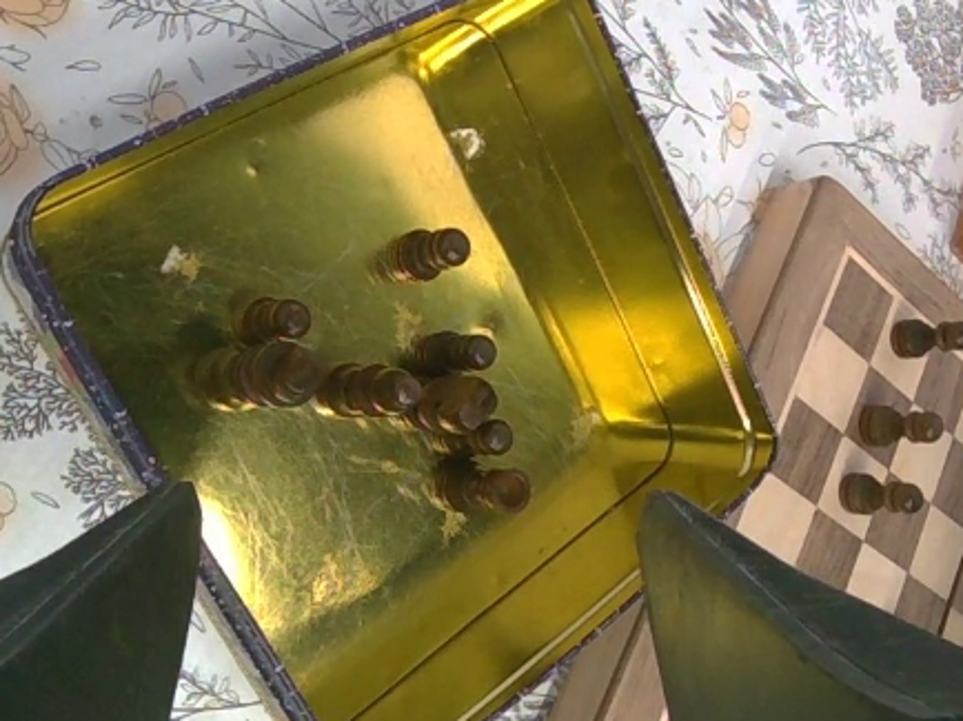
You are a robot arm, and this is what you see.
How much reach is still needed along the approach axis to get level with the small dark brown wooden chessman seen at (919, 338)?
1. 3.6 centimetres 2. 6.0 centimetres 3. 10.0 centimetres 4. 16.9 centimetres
4
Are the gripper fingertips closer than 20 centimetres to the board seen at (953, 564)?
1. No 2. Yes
1
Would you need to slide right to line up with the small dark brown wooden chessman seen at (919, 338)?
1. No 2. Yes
2
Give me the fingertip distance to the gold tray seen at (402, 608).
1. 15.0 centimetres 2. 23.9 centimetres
1
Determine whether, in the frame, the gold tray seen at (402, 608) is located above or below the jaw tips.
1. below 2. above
1
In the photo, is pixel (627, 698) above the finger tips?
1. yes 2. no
2
